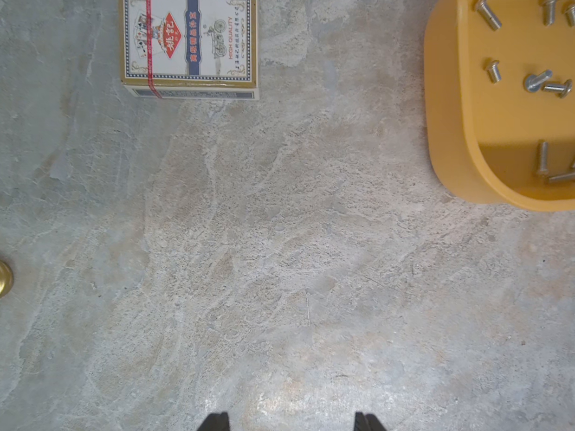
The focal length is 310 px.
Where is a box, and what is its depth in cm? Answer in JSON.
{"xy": [202, 18], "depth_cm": 19.8}
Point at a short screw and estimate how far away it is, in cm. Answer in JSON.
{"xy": [480, 7], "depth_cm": 21.9}
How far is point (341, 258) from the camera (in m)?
0.228
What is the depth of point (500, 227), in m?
0.233
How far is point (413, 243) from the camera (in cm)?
23.1
